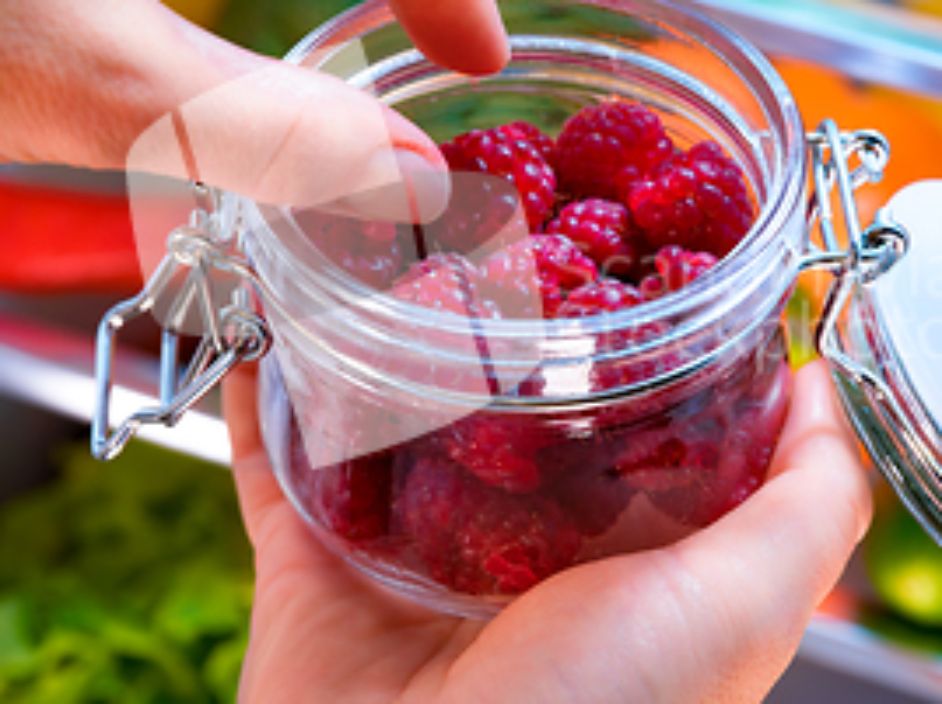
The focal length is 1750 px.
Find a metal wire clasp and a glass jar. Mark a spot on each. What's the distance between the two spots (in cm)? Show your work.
Metal wire clasp: pixel (187, 309), depth ≈ 29.1 cm
Glass jar: pixel (705, 369), depth ≈ 26.9 cm
Gap across the image ≈ 8.5 cm
Depth gap = 29.1 - 26.9 = 2.2 cm
Total distance = √(gap across the image² + depth gap²) = √(8.5² + 2.2²) = 8.8 cm
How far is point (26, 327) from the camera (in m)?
0.465
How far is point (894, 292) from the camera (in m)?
0.281
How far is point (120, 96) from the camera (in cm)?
24.1
